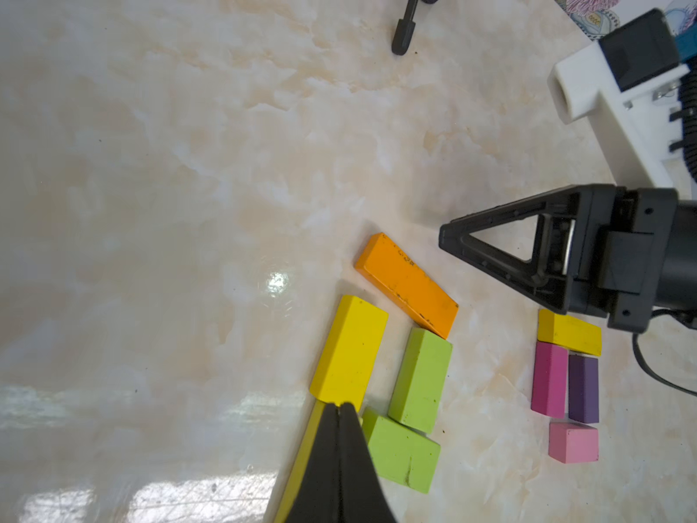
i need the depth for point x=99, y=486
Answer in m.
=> About 0.129 m.
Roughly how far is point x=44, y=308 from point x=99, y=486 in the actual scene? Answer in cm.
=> About 7.8 cm.
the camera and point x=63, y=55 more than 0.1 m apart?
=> Yes.
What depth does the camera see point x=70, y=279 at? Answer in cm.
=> About 12.9 cm.
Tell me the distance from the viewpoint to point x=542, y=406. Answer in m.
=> About 0.274 m.
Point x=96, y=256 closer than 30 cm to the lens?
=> Yes.
